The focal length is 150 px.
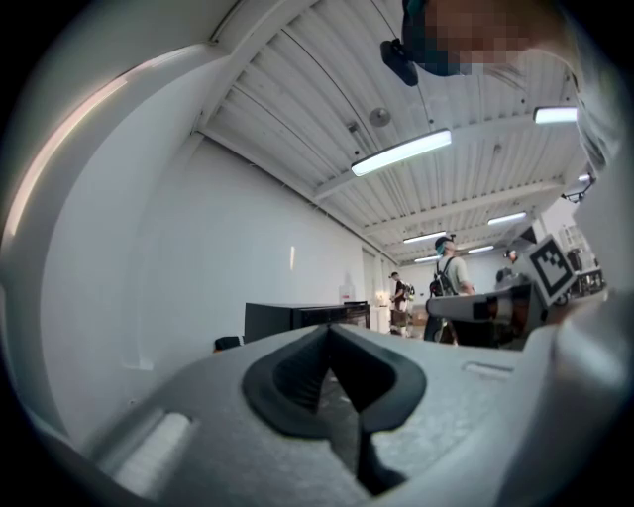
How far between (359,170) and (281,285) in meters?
1.784

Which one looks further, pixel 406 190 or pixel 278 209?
pixel 406 190

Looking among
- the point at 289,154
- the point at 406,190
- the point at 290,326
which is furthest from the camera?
the point at 406,190

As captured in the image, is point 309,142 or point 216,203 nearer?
point 216,203

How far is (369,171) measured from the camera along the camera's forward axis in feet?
5.552

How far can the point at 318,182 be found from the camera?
245.4 centimetres

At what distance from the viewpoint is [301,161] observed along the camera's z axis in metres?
2.030

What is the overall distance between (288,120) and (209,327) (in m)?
2.404

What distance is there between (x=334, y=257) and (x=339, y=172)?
5.169 feet

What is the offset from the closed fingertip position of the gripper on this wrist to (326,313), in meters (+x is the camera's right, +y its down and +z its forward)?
(0.006, 0.128, 0.314)

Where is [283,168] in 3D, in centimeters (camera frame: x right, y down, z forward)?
(-58.8, -130.0, 209.1)

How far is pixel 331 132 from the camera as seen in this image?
1.570 metres

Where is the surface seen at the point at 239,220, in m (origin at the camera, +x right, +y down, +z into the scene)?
(-0.980, -0.384, 1.615)

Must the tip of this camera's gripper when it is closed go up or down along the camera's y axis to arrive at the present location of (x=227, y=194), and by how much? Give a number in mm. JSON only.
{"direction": "up", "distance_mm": 745}

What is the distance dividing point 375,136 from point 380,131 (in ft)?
0.300

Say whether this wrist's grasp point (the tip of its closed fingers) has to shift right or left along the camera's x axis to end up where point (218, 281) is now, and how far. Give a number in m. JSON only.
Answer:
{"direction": "left", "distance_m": 1.051}

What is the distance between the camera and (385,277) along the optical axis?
4.455 m

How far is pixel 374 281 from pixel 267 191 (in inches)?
149.76

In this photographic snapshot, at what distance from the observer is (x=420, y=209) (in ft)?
9.919

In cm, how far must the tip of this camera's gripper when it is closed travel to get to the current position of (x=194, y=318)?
160.1

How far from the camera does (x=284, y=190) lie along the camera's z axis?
229.6cm

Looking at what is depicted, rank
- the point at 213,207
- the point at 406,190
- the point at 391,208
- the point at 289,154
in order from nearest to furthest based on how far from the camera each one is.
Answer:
the point at 213,207 < the point at 289,154 < the point at 406,190 < the point at 391,208

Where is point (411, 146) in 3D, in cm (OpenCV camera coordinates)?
(97.3, -115.8, 126.6)

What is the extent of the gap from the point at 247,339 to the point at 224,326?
40.54 inches

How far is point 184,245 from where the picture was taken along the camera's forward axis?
111.4cm

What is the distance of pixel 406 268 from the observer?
494.9 centimetres
